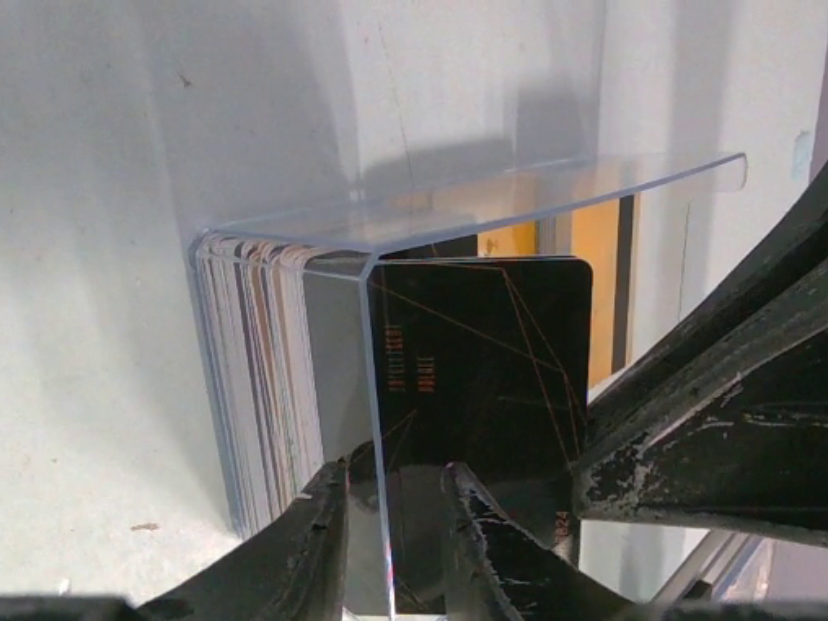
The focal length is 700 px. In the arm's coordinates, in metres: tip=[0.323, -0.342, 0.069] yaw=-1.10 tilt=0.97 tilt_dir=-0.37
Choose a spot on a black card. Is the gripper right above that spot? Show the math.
Black card: pixel (475, 367)
Where the gripper would land: (396, 481)
Offset right in the image ~ 0.010 m
Offset up in the image ~ 0.025 m
Image right, in the arm's axes = (cos(yaw), sin(yaw)) = (cos(-1.10), sin(-1.10)) = (0.454, -0.891)
Image up, in the arm's axes = (-sin(yaw), cos(yaw)) = (0.891, 0.454)
Move = offset right * image right + offset up * image up = 0.010 * (0.454, -0.891) + 0.025 * (0.891, 0.454) = (0.027, 0.002) m
New position = tip + move = (0.323, -0.342) + (0.027, 0.002) = (0.350, -0.340) m
Length of the move = sqrt(0.027**2 + 0.002**2) = 0.027 m
Lined up (within 0.02 m)? 0.027 >= 0.02, so no
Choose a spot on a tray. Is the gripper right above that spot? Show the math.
Tray: pixel (556, 183)
Where the gripper would land: (396, 481)
Offset right in the image ~ 0.133 m
Offset up in the image ~ 0.061 m
Image right, in the arm's axes = (cos(yaw), sin(yaw)) = (cos(-1.10), sin(-1.10)) = (0.454, -0.891)
Image up, in the arm's axes = (-sin(yaw), cos(yaw)) = (0.891, 0.454)
Move = offset right * image right + offset up * image up = 0.133 * (0.454, -0.891) + 0.061 * (0.891, 0.454) = (0.115, -0.091) m
New position = tip + move = (0.323, -0.342) + (0.115, -0.091) = (0.438, -0.433) m
Length of the move = sqrt(0.115**2 + (-0.091)**2) = 0.147 m
Lined up (within 0.02 m)? 0.147 >= 0.02, so no
